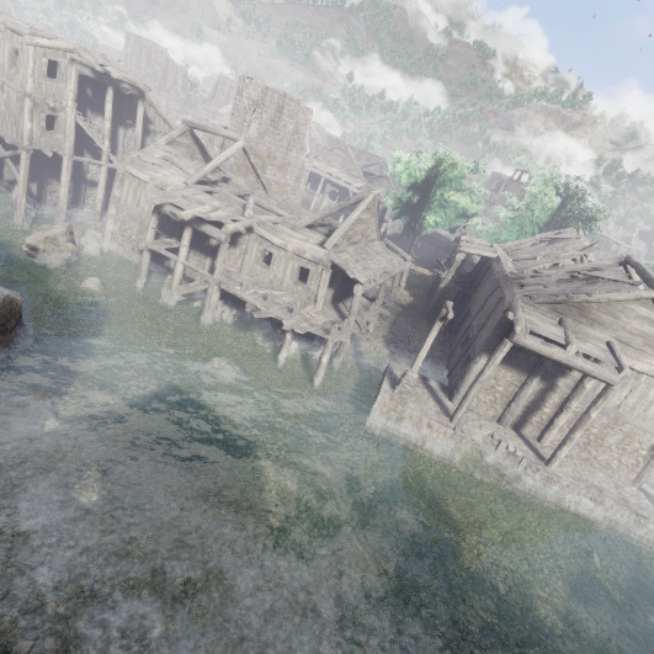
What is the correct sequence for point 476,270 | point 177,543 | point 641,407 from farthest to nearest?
point 476,270, point 641,407, point 177,543

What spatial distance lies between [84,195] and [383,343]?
24440 millimetres

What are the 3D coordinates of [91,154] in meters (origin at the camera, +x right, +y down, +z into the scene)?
(-16.65, -12.18, 29.77)

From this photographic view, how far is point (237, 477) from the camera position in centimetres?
1284

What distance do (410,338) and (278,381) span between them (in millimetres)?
11073

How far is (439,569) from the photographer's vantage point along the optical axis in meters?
11.8

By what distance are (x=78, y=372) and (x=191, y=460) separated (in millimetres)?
5999

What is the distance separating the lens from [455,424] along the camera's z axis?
17238mm

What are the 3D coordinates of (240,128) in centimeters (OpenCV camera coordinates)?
(-775, -1798, 3749)

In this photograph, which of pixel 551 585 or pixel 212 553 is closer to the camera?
pixel 212 553

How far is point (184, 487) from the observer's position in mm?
11839

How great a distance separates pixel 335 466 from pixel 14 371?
1175cm

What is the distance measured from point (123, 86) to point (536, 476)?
1305 inches

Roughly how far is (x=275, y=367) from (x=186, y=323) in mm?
5361

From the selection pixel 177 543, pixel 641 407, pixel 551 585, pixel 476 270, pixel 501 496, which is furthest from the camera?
pixel 476 270

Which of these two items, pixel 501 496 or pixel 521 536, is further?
pixel 501 496

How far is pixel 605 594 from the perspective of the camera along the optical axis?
1280 cm

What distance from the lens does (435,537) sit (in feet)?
42.5

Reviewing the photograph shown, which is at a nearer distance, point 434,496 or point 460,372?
point 434,496

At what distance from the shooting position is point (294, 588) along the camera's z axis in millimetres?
9932

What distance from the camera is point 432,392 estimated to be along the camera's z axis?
19421 millimetres

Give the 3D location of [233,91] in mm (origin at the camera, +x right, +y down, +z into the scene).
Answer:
(-14536, -36869, 65124)

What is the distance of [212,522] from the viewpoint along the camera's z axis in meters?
11.0
